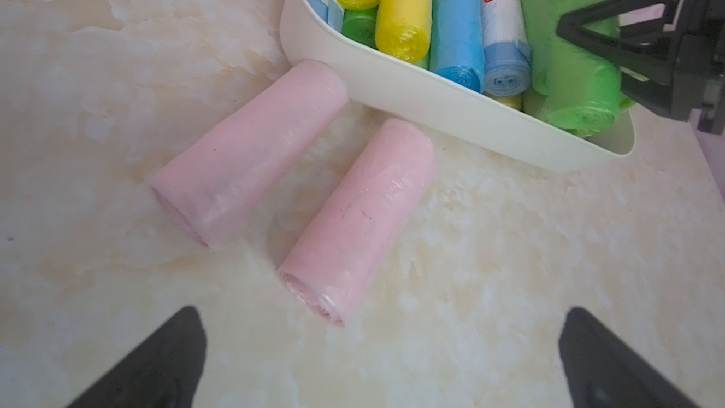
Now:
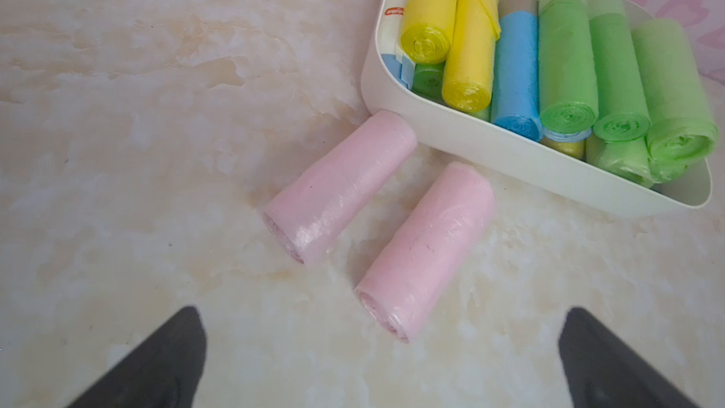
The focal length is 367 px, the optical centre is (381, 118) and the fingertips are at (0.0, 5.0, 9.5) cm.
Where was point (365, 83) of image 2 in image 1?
[285, 32]
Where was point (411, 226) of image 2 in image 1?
[344, 192]
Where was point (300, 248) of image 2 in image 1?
[202, 227]
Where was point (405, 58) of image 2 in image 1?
[331, 0]
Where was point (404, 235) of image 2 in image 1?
[335, 203]
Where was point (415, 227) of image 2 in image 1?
[348, 193]
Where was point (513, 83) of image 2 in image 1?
[453, 32]
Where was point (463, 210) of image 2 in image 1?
[402, 170]
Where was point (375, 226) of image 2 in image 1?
[300, 195]
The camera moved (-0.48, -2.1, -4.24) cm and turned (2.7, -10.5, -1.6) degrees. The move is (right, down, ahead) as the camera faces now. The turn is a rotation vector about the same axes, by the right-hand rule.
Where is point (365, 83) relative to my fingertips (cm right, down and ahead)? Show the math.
Match in image 1: (285, 32)
Lens distortion: small
With the camera's turn undone = (285, 32) rotated by (-2.7, 10.5, 1.6) degrees = (357, 51)
Parallax in y = 51 - 83 = -32 px
Pixels from centre = 51 - 118 = -67 px
Depth = (focal length × move down - pixels from centre × move ahead) / parallax = (367 × (-2.1) - (-67) × (-4.24)) / (-32) = (-770.7 - 284.08) / (-32) = -1054.78 / (-32) = 33.0 cm
Right of the camera ≈ -1.5 cm
Down from the camera ≈ -3.0 cm
From the fingertips = (right, down, depth) - fingertips = (-1.5, -3.0, 33.0) - (0.0, 5.0, 9.5) = (-1.5, -8.0, 23.5) cm
If I closed now, would that point be between the fingertips? no
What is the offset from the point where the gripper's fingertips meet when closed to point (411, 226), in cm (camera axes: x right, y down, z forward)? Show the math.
Match in image 1: (344, 192)
Lens distortion: small, but non-square pixels can throw off triangulation
Estimated depth ≈ 28.2 cm
Right of the camera ≈ 2.3 cm
Down from the camera ≈ 7.8 cm
From the fingertips = (right, down, depth) - fingertips = (2.3, 7.8, 28.2) - (0.0, 5.0, 9.5) = (2.3, 2.8, 18.7) cm
If I closed now, would that point be between the fingertips? no
